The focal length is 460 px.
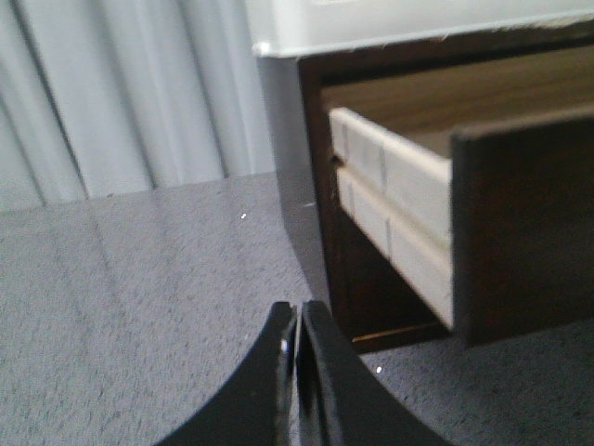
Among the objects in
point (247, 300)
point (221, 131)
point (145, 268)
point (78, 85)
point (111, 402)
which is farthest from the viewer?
point (221, 131)

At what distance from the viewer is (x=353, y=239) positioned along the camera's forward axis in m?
0.292

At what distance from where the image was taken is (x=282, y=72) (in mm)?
306

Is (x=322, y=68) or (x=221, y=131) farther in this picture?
(x=221, y=131)

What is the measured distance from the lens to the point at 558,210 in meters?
0.143

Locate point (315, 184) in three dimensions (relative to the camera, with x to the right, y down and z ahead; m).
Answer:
(0.011, -0.012, 0.277)

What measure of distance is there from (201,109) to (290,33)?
1.673 feet

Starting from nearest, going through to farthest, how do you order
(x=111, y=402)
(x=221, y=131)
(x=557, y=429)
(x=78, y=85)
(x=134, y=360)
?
1. (x=557, y=429)
2. (x=111, y=402)
3. (x=134, y=360)
4. (x=78, y=85)
5. (x=221, y=131)

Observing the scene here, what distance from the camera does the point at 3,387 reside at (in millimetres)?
342

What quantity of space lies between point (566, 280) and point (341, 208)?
14.6 cm

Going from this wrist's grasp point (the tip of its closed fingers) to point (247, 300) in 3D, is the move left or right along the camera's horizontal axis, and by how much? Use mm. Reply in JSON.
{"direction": "left", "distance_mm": 45}

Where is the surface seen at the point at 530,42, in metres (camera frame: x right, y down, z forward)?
(0.136, -0.095, 0.270)

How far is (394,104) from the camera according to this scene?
10.78 inches

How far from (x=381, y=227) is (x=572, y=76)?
0.631ft

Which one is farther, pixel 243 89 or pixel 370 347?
pixel 243 89

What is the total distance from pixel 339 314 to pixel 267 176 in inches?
19.18

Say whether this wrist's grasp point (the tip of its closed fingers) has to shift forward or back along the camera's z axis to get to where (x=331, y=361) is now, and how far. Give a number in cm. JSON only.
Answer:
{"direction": "back", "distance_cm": 3.3}

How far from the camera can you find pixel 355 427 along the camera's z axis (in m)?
0.065

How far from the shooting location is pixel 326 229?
28.7 centimetres

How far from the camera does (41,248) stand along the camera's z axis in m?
0.591

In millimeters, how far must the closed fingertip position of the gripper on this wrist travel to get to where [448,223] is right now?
64

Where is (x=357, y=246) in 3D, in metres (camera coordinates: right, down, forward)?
(0.039, 0.027, 0.294)

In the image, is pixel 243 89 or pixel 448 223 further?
pixel 243 89

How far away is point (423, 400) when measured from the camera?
281mm

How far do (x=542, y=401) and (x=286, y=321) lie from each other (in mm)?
242

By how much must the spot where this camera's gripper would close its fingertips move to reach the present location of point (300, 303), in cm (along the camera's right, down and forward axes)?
(0.3, 5.2, 27.9)

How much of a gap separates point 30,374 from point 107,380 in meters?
0.068
